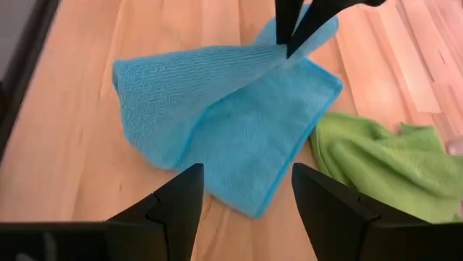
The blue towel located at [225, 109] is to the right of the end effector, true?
No
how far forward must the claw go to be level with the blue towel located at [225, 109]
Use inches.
5.1 inches ahead.
